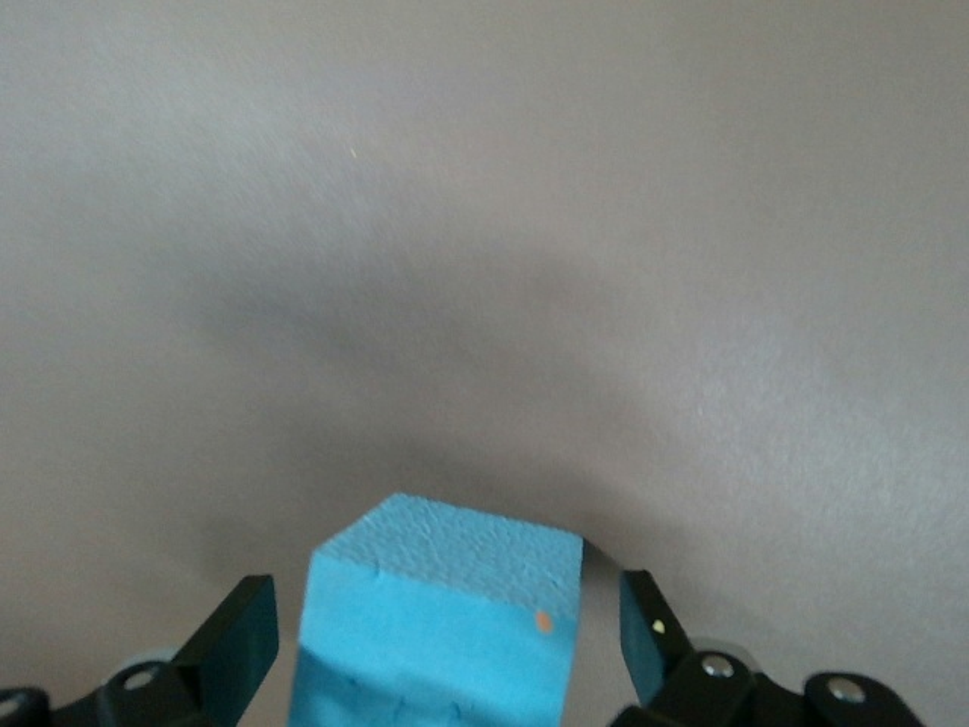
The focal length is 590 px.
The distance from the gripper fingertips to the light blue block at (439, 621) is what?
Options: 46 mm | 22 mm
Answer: 46 mm
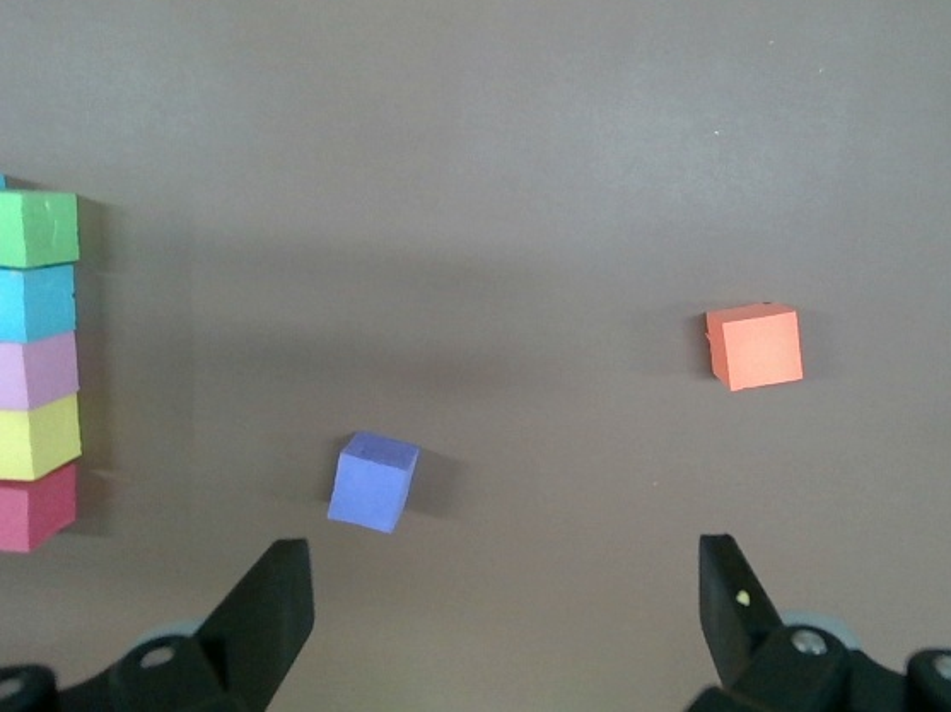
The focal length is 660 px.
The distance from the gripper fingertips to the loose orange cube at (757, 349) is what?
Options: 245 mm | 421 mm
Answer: 421 mm
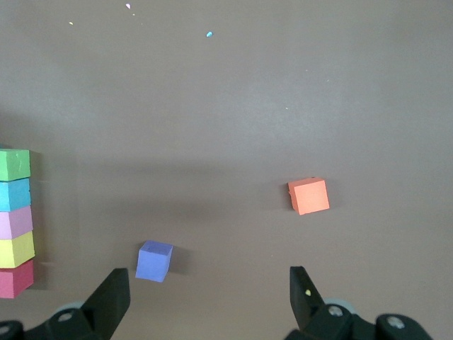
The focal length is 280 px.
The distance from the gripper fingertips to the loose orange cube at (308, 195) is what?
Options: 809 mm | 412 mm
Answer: 412 mm
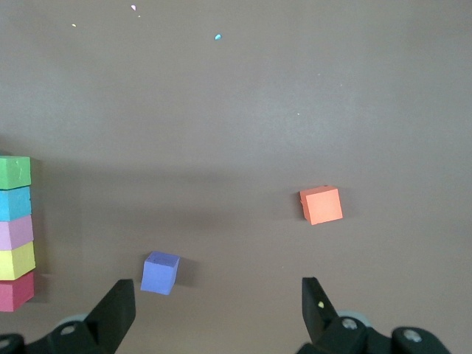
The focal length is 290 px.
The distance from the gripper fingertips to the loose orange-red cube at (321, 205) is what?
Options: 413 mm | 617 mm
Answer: 413 mm
